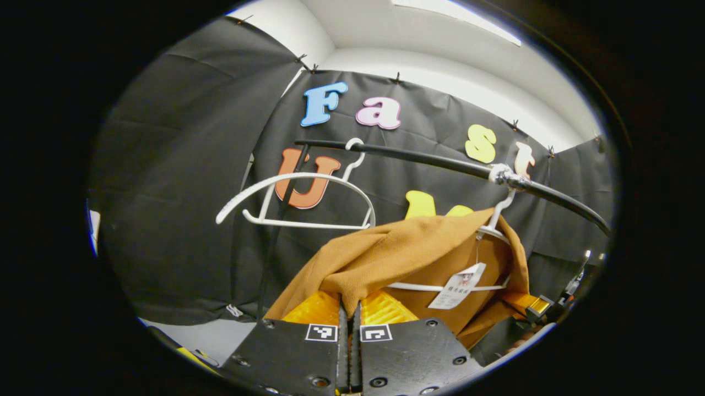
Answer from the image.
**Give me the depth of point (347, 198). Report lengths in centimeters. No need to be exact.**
69 cm.

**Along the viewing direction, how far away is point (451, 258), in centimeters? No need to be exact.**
15 cm.

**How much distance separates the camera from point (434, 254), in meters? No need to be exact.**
0.12 m.

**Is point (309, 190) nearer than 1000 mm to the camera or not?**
Yes.

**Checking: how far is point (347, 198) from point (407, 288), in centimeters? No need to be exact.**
56 cm.

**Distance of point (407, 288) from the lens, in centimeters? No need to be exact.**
15 cm.

